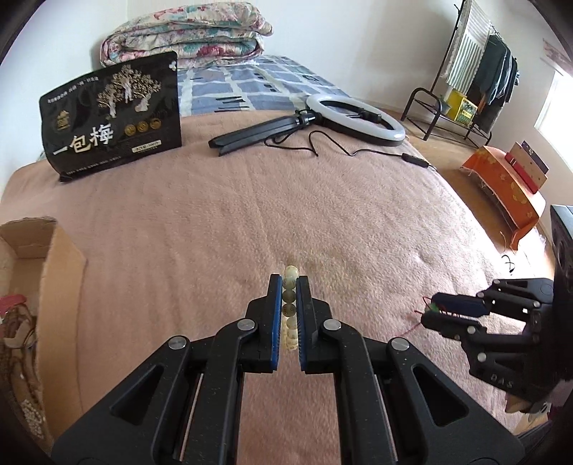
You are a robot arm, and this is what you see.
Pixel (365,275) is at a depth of 209 mm.
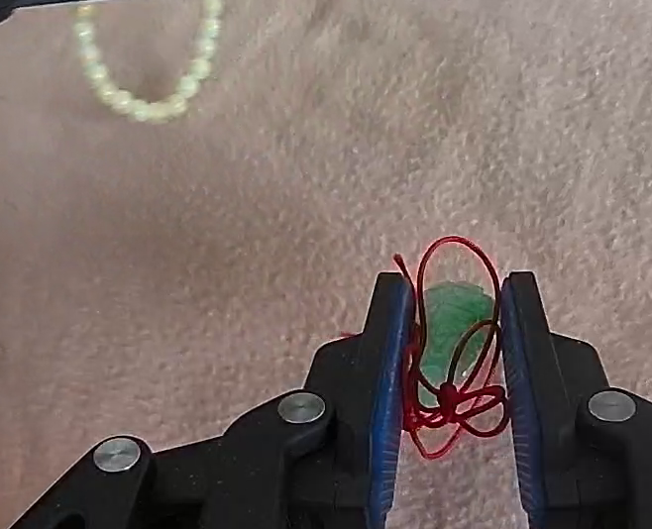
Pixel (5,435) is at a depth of 183 mm.
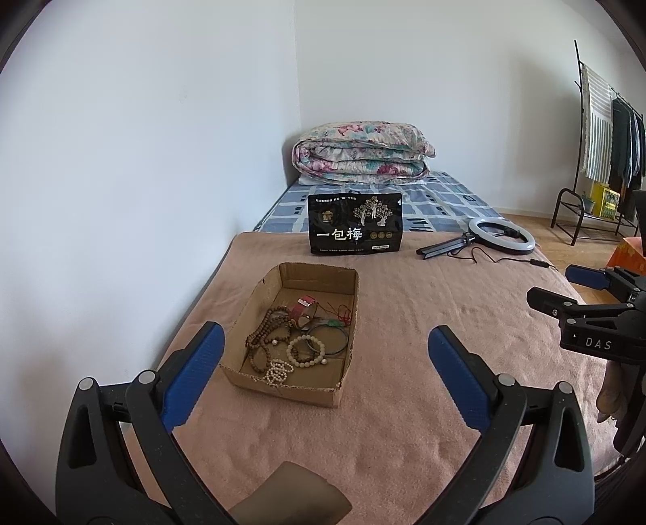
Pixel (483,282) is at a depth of 493 mm.
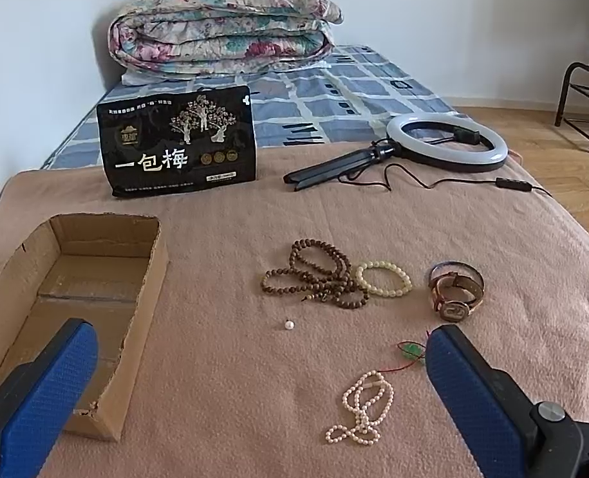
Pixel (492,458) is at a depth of 73 mm.
